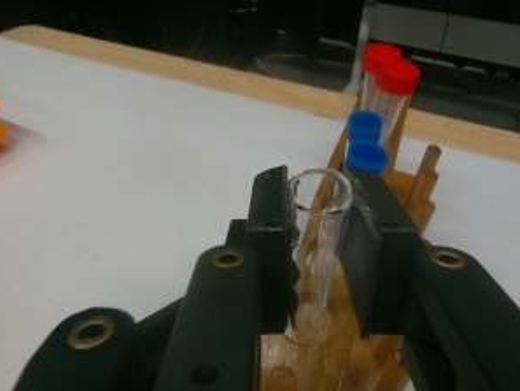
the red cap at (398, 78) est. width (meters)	0.02
